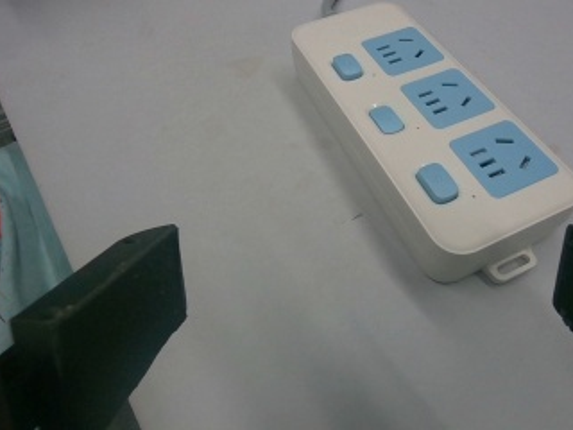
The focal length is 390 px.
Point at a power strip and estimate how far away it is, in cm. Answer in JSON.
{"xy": [436, 135], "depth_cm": 17.1}
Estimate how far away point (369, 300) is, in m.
0.161
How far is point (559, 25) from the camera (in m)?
0.261
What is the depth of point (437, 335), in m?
0.152
